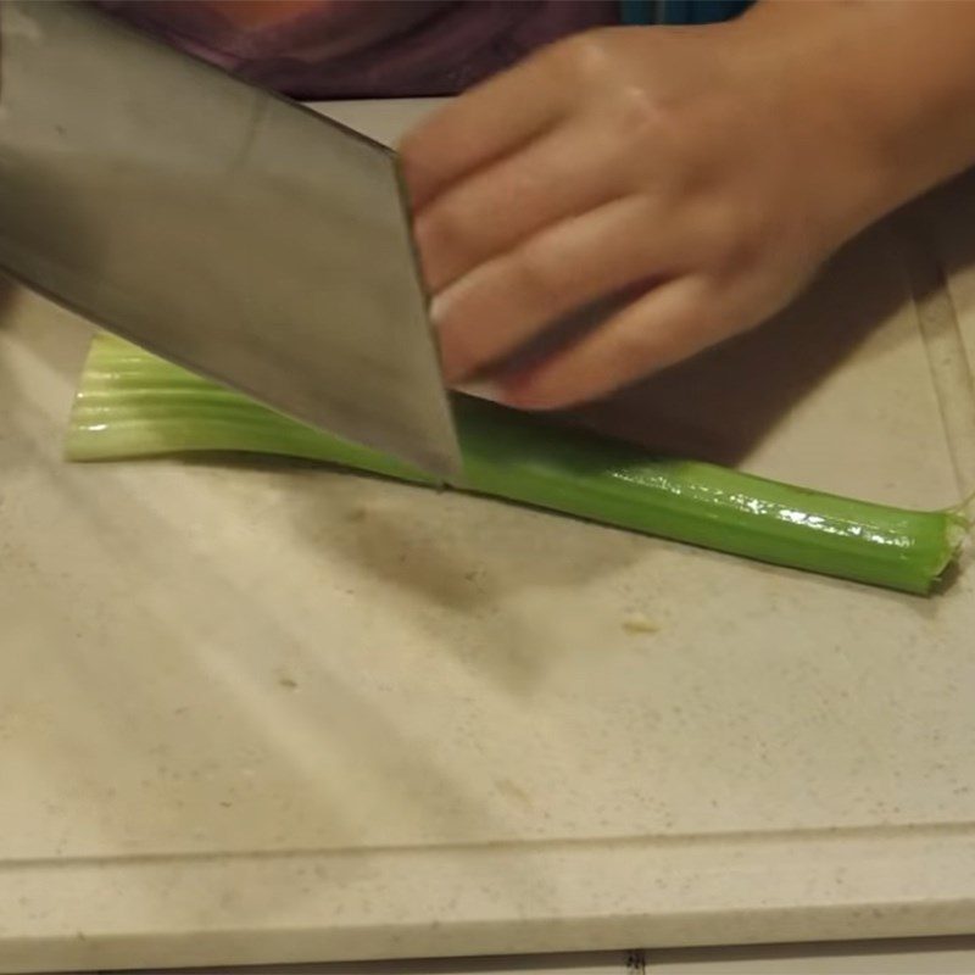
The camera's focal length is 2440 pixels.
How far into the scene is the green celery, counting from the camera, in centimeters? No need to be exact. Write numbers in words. Fifty-seven centimetres
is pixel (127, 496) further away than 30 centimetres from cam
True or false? True
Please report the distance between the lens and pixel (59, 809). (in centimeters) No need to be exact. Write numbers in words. Fifty-four centimetres
